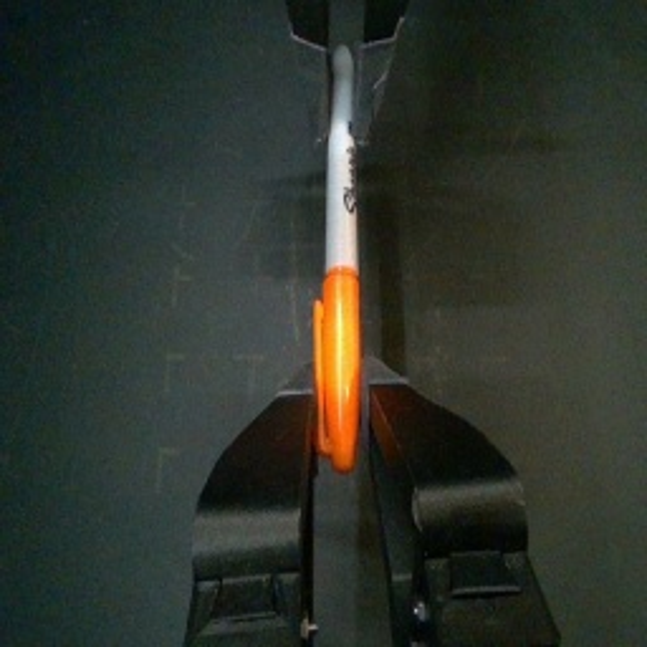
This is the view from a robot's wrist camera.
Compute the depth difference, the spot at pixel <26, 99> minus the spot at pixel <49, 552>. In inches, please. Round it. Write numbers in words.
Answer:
two inches
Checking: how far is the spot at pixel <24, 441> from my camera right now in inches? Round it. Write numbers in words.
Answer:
nine inches
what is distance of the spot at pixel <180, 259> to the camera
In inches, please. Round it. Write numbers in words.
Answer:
nine inches
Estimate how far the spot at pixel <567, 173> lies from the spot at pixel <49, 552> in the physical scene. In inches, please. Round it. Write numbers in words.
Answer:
thirteen inches
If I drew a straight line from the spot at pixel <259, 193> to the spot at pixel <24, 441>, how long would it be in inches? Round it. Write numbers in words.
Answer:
seven inches
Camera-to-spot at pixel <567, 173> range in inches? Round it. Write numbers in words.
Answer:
nine inches
